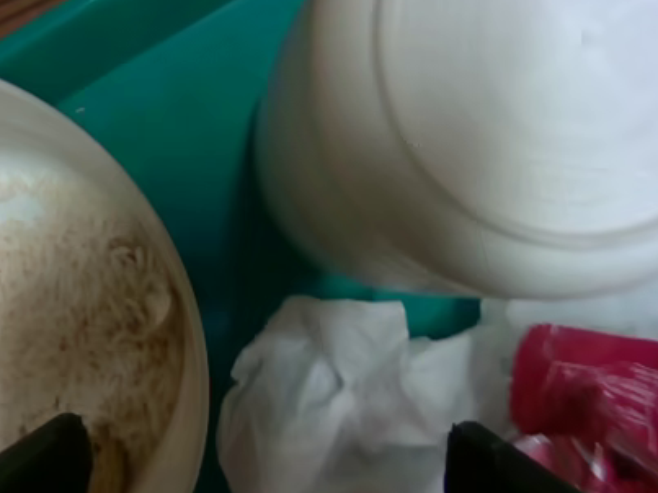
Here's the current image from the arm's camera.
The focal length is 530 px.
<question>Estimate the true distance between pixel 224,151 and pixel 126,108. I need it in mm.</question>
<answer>28 mm.</answer>
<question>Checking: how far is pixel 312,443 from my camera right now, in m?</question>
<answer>0.134 m.</answer>
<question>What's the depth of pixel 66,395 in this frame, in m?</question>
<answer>0.123 m.</answer>
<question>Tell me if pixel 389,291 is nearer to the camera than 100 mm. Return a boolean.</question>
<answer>False</answer>
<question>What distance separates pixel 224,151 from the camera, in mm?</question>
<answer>137 mm.</answer>
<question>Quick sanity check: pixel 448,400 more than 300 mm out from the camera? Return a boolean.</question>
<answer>False</answer>
